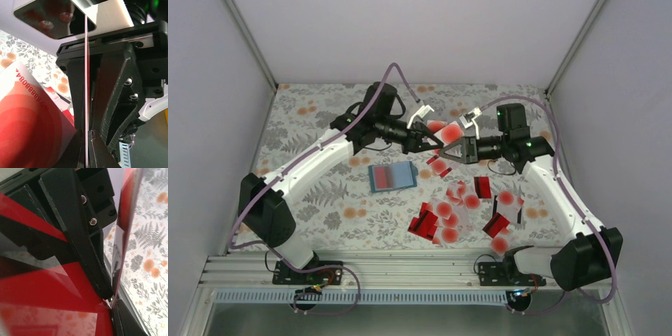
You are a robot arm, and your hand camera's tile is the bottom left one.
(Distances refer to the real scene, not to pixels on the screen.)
From the spot at pixel 151,317, how far is the spot at pixel 165,207? Roughly is fine. Spell it out. -> fourteen inches
what depth is the spot at pixel 156,325 at
Roughly is fine. Spell it out. -> fourteen inches
For this image, determine the depth of the spot at pixel 58,205. Roughly is fine. Spell it out. -> three inches
Is the spot at pixel 151,317 nearer to the point the photo was taken from than the spot at pixel 22,193? Yes or no? -> no
The spot at pixel 7,193 — depth? Roughly is fine. Spell it out. -> four inches
How far away from the viewer does the spot at pixel 165,207 sit? Roughly is fine. Spell it out. -> eighteen inches
